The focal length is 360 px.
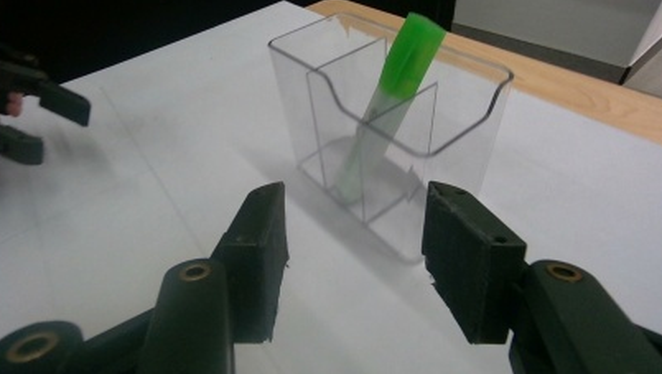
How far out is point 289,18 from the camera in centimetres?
51.1

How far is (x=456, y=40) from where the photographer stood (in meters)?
0.47

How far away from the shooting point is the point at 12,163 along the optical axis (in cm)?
32.9

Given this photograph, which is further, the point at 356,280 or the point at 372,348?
the point at 356,280

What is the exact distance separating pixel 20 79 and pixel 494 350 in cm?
37.4

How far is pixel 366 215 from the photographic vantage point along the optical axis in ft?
0.76

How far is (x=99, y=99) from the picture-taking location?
403 millimetres

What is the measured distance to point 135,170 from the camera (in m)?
0.31

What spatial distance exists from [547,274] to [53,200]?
352 millimetres

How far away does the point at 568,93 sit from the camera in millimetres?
358

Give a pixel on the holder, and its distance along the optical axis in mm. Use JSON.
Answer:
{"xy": [404, 158], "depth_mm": 162}

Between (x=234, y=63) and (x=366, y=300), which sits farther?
(x=234, y=63)

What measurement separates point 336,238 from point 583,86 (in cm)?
31.2

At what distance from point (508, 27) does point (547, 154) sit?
1663 mm

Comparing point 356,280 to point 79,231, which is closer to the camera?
point 356,280

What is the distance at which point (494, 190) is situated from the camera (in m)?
0.25

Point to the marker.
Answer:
(387, 99)

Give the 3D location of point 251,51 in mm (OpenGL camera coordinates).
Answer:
(-101, 170, -450)

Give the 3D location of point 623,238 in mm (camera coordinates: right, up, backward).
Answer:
(174, -31, -215)
